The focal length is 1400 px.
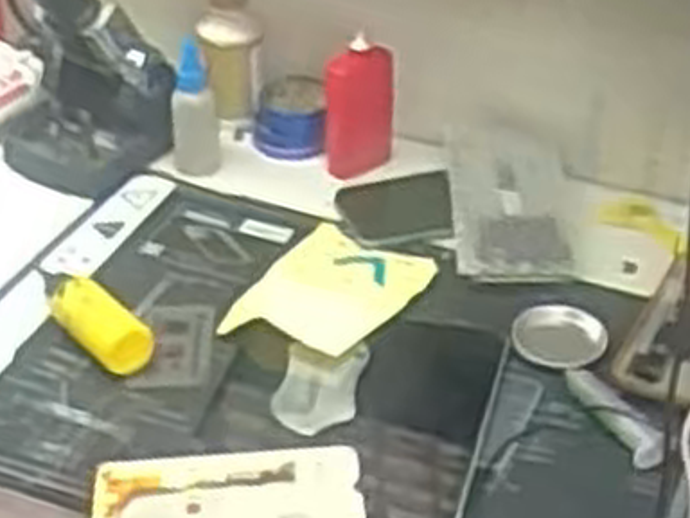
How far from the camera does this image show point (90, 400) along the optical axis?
2.940 ft

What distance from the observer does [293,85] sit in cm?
116.8

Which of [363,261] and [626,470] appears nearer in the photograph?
[626,470]

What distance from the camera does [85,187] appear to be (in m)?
1.099

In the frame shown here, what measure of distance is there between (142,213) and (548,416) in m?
0.363

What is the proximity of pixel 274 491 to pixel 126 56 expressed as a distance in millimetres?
425

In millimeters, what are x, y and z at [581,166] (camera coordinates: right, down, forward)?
(197, -77, 1154)

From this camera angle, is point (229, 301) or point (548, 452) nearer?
point (548, 452)

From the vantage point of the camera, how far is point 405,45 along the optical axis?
3.806 ft

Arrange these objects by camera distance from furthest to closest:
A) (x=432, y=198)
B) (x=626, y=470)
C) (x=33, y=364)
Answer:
(x=432, y=198) > (x=33, y=364) > (x=626, y=470)

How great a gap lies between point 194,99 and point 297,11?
7.17 inches

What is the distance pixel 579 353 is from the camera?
934mm

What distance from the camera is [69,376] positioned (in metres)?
0.915

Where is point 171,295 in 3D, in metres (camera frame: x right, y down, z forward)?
(-0.118, 0.025, 0.970)

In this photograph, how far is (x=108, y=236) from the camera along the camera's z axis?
1040mm

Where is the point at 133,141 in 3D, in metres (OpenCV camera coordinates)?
(-0.165, -0.093, 1.118)

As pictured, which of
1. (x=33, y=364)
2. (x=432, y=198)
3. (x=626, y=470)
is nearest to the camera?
(x=626, y=470)

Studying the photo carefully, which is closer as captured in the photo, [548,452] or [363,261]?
[548,452]

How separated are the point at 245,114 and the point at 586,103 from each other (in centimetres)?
27.9

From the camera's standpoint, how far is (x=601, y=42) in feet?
3.396

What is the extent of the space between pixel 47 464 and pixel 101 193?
0.974ft

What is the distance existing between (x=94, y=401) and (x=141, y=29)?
0.342 metres

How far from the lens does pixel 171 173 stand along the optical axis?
111.4 cm
